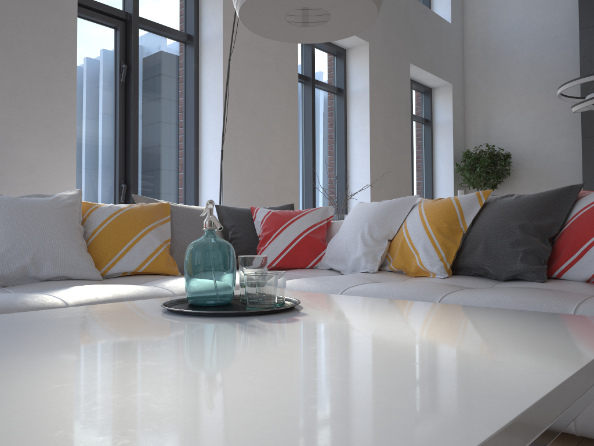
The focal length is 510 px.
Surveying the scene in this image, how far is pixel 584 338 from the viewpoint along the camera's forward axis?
2.74ft

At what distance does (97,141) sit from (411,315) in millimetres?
3656

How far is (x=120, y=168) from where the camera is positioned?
423 cm

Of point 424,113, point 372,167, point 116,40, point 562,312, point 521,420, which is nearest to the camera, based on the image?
point 521,420

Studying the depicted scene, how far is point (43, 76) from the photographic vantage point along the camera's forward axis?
3380mm

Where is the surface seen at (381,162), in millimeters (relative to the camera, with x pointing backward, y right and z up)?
(-6421, 1061, 749)

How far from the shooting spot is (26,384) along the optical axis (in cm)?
58

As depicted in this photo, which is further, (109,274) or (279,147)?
(279,147)

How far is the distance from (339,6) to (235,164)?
2819 millimetres

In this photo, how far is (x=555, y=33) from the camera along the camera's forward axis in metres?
7.42

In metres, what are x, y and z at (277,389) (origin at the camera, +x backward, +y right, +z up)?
(-0.56, -0.02, -0.18)

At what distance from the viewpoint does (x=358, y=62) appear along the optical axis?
637 centimetres

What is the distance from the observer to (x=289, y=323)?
3.28 feet

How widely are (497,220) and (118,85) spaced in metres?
3.30

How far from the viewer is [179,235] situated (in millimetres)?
2764

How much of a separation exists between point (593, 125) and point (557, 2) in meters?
2.01

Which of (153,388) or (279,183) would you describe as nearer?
(153,388)

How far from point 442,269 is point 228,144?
2.75 meters

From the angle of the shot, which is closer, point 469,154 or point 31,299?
point 31,299

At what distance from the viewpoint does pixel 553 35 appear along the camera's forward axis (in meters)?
7.44

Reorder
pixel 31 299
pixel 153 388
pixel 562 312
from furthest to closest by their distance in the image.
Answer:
pixel 31 299
pixel 562 312
pixel 153 388

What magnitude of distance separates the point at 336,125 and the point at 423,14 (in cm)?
234

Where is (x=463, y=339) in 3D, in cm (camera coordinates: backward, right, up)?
(-83, 27, -19)
